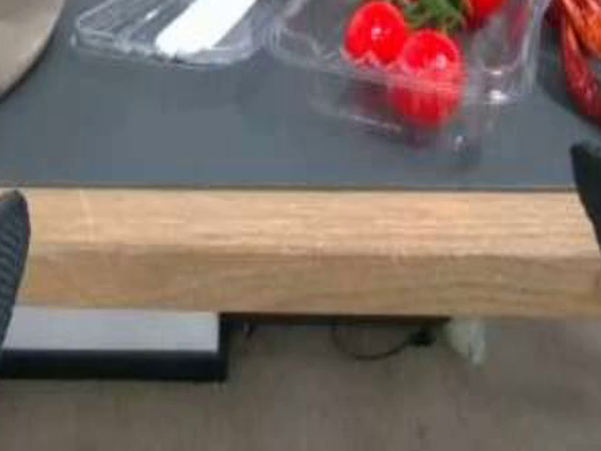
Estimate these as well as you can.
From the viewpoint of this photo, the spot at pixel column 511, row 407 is 120.6 centimetres away.
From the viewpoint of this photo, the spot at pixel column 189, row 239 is 23.0 centimetres away.
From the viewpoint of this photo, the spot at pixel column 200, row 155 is 26.1 centimetres away.
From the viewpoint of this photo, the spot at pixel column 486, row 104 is 24.1 centimetres away.
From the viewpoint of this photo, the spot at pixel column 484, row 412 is 119.9 centimetres away.
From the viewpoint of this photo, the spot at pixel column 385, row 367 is 124.8 centimetres away.
